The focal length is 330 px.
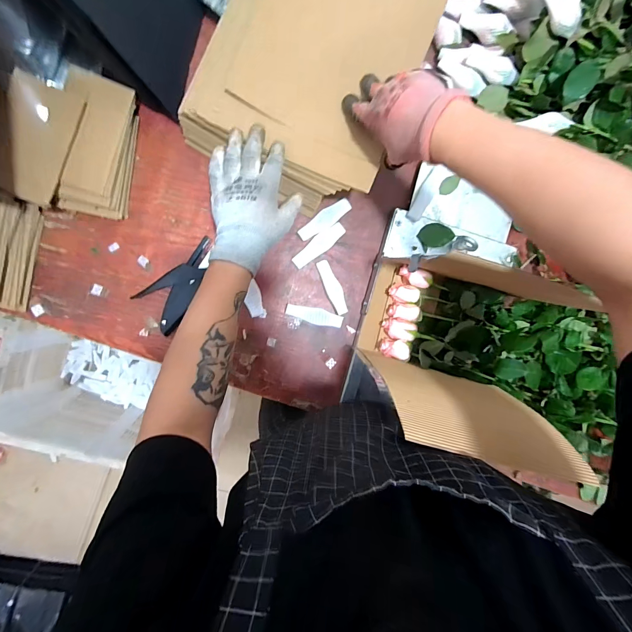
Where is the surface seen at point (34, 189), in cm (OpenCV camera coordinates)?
(-35.6, -16.1, 42.1)

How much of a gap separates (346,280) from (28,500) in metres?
1.696

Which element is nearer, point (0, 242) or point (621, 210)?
point (621, 210)

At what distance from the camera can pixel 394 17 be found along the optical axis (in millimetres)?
429

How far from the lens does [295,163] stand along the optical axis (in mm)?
433

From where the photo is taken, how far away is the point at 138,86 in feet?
1.355

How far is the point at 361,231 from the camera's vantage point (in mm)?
533

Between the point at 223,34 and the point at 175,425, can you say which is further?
the point at 223,34

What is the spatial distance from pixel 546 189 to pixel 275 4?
39.4cm

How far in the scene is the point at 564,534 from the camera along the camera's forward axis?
19.9cm

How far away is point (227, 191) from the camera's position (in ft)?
1.276

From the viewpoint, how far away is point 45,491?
1.392m

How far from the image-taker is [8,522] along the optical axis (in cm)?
135.7

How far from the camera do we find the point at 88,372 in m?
1.267

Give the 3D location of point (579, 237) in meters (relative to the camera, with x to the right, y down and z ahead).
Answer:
(0.186, -0.055, 0.235)

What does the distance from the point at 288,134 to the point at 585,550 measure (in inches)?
18.82

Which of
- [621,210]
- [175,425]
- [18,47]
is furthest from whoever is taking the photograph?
[18,47]

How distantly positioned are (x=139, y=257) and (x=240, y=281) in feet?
0.719

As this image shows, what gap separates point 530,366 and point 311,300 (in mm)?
365

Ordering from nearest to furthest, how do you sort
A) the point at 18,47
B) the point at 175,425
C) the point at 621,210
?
the point at 621,210, the point at 175,425, the point at 18,47

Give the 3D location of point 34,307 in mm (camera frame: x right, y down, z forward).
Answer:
(-409, -12, 484)

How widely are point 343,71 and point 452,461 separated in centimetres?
46.8

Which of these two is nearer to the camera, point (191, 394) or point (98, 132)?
point (191, 394)
